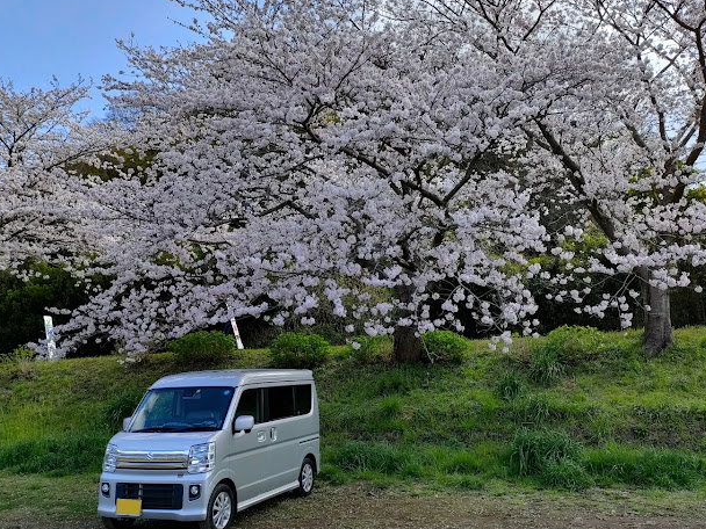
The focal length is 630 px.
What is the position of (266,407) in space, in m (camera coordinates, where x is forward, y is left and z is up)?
(6.49, 0.88, -1.46)

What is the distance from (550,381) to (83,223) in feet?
26.7

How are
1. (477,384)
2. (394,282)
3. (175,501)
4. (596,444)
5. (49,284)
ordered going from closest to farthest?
1. (175,501)
2. (394,282)
3. (596,444)
4. (477,384)
5. (49,284)

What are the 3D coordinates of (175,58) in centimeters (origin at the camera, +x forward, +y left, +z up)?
(775, 216, 251)

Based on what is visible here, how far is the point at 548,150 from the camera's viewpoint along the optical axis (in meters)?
9.41

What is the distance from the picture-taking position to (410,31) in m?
7.88

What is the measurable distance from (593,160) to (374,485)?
6.11m

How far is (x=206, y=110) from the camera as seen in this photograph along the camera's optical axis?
7672 mm

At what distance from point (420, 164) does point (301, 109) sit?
57.4 inches

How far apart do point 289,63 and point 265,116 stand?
61 cm

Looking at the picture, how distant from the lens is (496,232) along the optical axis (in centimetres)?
660

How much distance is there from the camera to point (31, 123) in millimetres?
12240

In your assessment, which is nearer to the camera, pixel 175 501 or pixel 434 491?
pixel 175 501

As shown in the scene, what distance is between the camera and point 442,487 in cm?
709

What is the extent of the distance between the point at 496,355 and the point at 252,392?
18.3 ft

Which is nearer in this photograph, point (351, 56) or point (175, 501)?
point (175, 501)

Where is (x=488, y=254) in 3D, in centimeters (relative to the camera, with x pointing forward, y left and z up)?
(701, -150, 11)

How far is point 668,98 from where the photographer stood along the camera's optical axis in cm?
908

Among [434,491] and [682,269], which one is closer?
[434,491]

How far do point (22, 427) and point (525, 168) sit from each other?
9554 millimetres

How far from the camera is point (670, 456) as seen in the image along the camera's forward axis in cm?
714

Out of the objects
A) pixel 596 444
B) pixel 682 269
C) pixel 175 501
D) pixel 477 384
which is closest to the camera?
pixel 175 501

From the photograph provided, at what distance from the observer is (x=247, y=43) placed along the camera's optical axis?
6.71 m
